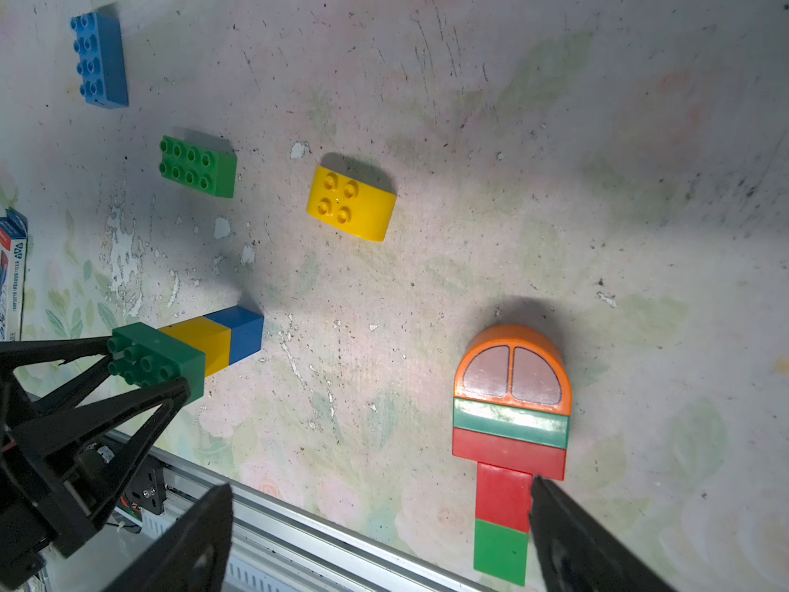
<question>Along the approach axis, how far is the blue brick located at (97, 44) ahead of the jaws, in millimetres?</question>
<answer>292 millimetres in the pointing direction.</answer>
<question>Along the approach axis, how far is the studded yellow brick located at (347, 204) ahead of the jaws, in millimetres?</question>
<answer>165 millimetres in the pointing direction.</answer>
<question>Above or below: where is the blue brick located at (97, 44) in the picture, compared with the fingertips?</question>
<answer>In the picture, the blue brick located at (97, 44) is above the fingertips.</answer>
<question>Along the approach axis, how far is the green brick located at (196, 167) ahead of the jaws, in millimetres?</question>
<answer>226 millimetres in the pointing direction.</answer>
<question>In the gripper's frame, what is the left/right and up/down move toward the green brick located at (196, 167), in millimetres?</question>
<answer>You'd move 146 millimetres left and 61 millimetres up.</answer>
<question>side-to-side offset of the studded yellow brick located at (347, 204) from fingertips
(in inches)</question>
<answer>My estimate is 0.7 inches left.</answer>
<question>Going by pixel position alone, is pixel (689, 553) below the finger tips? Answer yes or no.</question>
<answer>Yes.</answer>
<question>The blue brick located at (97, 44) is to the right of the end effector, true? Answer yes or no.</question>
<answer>no</answer>
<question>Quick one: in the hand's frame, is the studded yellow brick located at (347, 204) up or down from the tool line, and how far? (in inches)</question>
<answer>You'd move 1.8 inches up.</answer>
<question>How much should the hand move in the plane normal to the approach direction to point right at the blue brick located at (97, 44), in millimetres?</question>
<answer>Move the gripper 244 millimetres left and 149 millimetres up.</answer>
